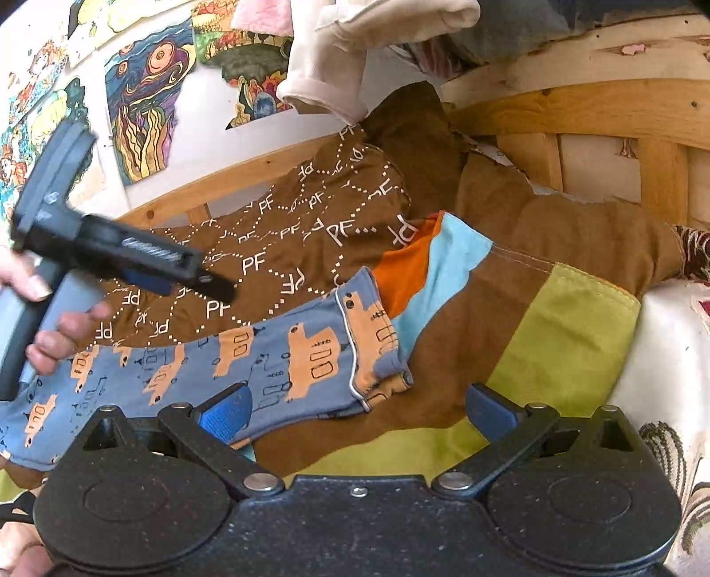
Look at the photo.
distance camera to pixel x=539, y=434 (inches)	2.7
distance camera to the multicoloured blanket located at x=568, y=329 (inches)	4.7
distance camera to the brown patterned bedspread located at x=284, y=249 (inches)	16.0
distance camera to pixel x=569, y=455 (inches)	2.2
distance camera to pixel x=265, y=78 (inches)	22.9
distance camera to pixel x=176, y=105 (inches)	22.4
